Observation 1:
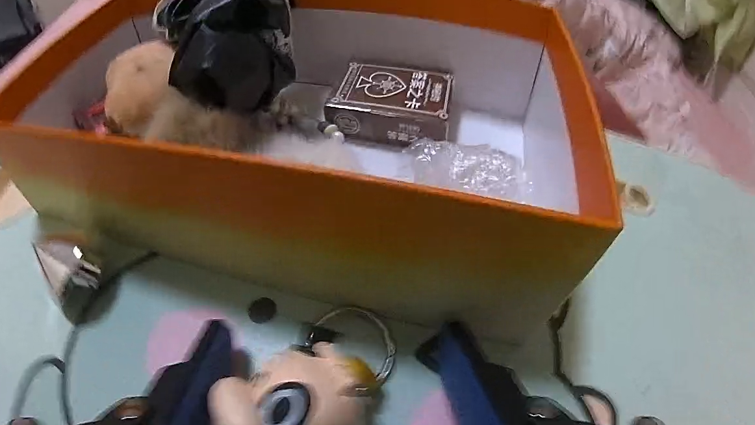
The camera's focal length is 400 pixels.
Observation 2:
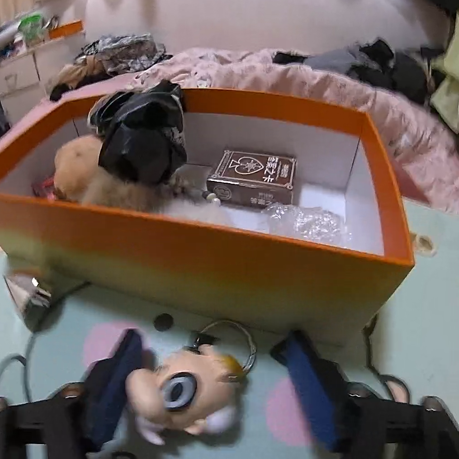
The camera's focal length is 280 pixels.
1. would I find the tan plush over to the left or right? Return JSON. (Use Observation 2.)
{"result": "left"}
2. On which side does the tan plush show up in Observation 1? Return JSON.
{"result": "left"}
